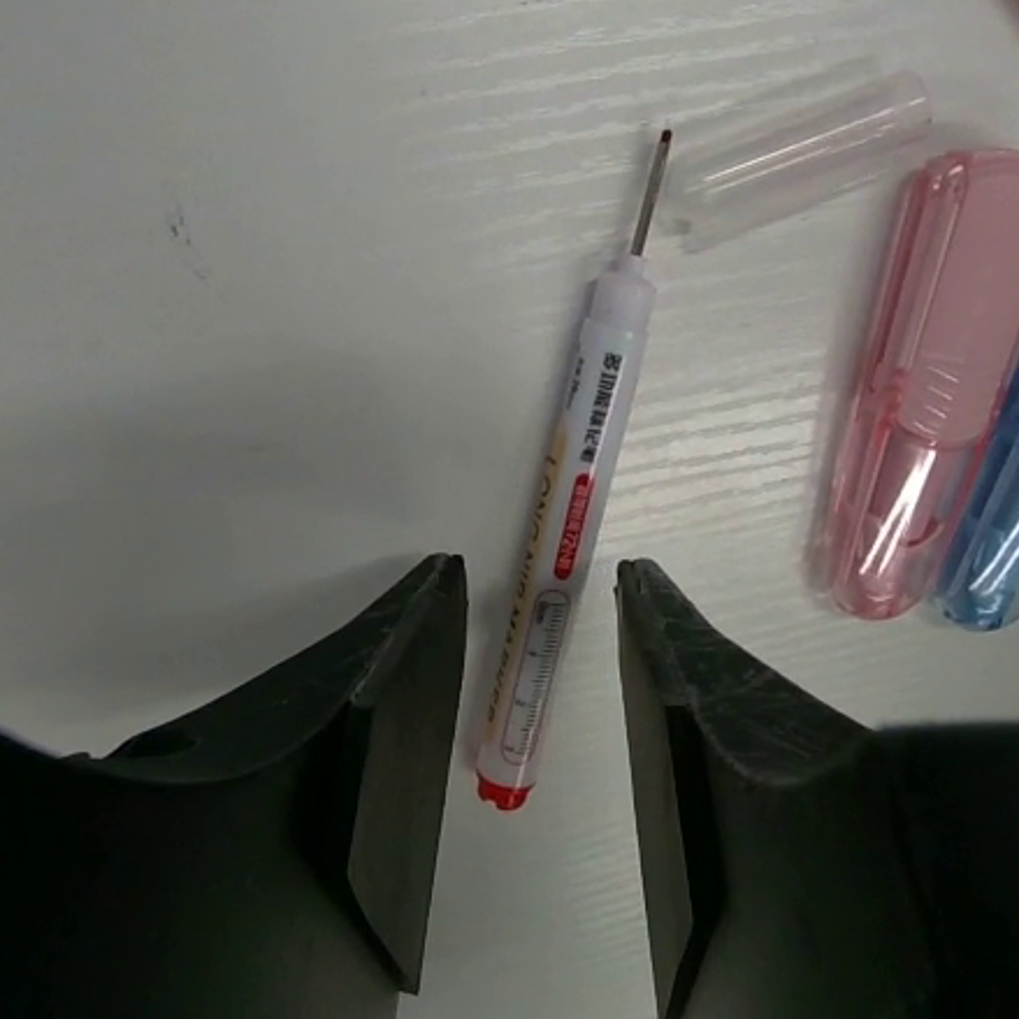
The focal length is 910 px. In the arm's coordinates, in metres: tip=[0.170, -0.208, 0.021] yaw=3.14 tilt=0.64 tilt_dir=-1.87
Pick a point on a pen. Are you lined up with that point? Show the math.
Pen: at (616, 333)
Spot straight below the gripper: (529, 557)
Error right in the image ≈ 0.015 m
Error up in the image ≈ 0.038 m
Image right, in the arm's axes = (cos(yaw), sin(yaw)) = (cos(3.14), sin(3.14)) = (-1.000, 0.002)
Image up, in the arm's axes = (-sin(yaw), cos(yaw)) = (-0.002, -1.000)
Move = error right * image right + error up * image up = 0.015 * (-1.000, 0.002) + 0.038 * (-0.002, -1.000) = (-0.015, -0.038) m
Goal = tip + move = (0.170, -0.208) + (-0.015, -0.038) = (0.155, -0.246) m
Length of the move = sqrt((-0.015)^2 + (-0.038)^2) = 0.041 m
Lined up (within 0.02 m)? 0.041 >= 0.02, so no
